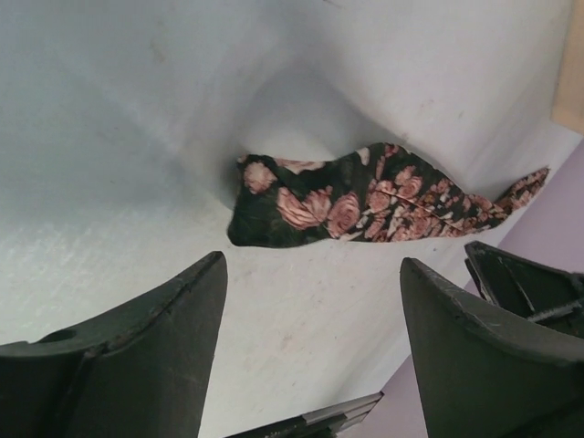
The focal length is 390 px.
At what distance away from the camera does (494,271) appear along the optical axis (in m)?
0.318

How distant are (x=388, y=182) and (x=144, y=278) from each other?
0.518 feet

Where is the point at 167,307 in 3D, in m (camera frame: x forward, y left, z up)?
(0.096, 0.030, -0.021)

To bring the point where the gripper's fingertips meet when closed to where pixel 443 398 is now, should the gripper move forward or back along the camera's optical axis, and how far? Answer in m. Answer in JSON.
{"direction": "back", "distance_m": 0.051}

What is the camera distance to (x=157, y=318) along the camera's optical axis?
3.53 inches

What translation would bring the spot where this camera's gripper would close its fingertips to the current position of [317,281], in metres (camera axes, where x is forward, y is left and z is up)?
(0.131, -0.011, -0.027)

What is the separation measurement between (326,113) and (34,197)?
4.70 inches

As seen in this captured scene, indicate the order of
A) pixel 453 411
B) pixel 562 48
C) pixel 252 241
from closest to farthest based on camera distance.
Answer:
pixel 453 411 → pixel 252 241 → pixel 562 48

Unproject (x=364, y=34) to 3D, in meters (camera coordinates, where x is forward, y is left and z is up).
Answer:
(0.168, -0.032, 0.080)

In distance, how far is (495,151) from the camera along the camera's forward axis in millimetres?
388

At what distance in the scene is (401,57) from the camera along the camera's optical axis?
0.641 feet

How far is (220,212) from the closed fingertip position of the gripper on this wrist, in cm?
5.0

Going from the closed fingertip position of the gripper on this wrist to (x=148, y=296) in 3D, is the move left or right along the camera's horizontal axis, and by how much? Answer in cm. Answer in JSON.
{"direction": "left", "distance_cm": 4.5}

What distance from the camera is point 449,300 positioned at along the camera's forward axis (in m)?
0.096

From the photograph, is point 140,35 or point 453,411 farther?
point 140,35

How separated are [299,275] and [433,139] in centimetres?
13.6

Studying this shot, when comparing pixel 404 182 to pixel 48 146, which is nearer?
pixel 48 146

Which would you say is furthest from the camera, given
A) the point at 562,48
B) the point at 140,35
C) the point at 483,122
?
the point at 562,48

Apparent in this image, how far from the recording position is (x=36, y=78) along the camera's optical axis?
0.332ft

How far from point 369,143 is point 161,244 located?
0.125 metres

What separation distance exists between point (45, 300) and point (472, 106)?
0.288m

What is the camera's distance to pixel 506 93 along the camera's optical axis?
319 millimetres

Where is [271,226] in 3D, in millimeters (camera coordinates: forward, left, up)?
(158, 8, -3)

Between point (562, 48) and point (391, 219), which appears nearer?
point (391, 219)

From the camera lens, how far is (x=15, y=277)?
5.06 inches

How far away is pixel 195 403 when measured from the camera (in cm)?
11.5

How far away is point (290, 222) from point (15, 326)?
103mm
